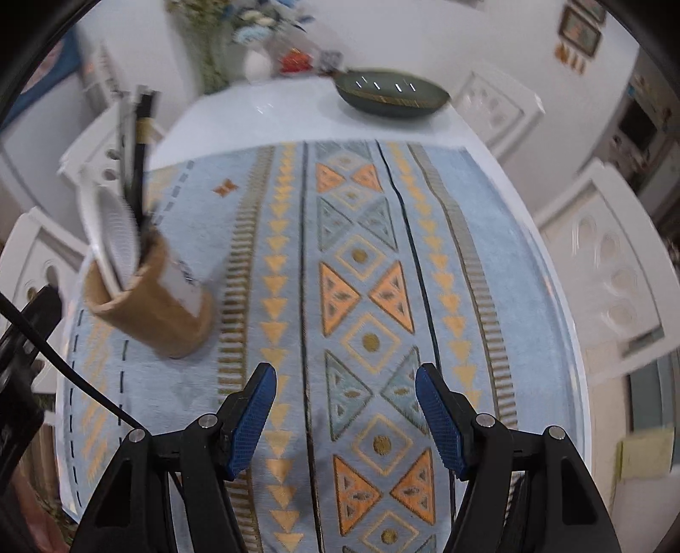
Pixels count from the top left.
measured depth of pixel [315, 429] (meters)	0.215
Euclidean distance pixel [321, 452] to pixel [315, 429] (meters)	0.023
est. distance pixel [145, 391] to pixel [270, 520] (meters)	0.185
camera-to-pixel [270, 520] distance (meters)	0.173
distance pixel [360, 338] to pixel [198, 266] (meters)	0.210
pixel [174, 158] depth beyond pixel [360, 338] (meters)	0.147
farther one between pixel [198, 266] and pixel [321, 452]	pixel [198, 266]
